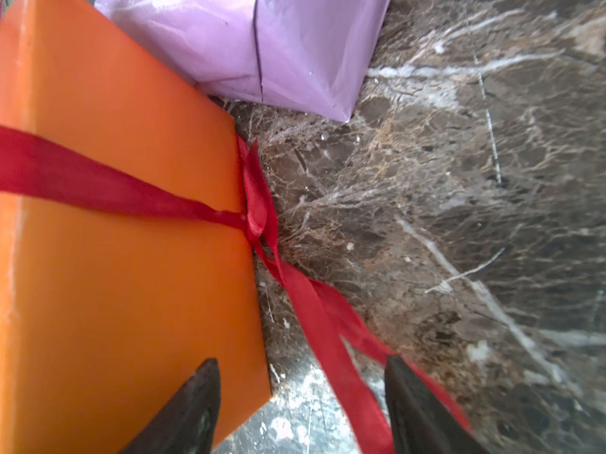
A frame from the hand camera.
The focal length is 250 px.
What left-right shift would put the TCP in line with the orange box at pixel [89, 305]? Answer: 6.7cm left.
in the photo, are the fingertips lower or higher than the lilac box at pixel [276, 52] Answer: Lower.
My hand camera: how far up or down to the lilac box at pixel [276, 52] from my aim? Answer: 10.0cm up.
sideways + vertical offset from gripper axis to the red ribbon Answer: 7.6cm left, then 6.6cm up.
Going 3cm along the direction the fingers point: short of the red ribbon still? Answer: No.
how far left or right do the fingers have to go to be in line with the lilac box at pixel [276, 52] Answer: 1.1cm left.
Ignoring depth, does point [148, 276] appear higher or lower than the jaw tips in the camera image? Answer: Higher.
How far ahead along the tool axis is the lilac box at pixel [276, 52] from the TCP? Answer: 5.7cm.
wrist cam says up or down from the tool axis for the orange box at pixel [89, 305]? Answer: Up.
